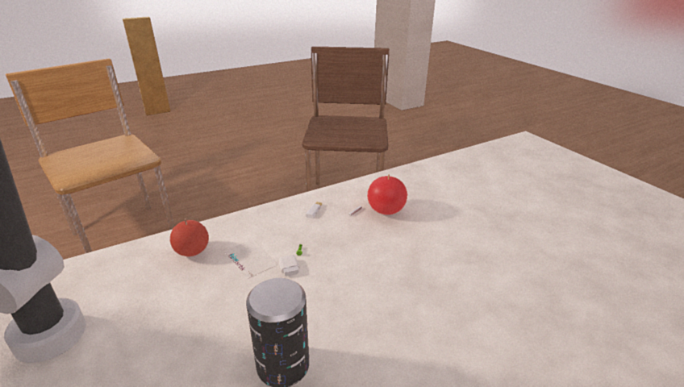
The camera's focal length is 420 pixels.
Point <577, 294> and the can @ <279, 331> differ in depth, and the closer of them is the can @ <279, 331>.
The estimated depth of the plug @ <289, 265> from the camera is 67.1 centimeters.
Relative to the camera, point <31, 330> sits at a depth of 52.1 centimeters.
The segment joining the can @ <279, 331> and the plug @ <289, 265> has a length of 22.6 centimeters.
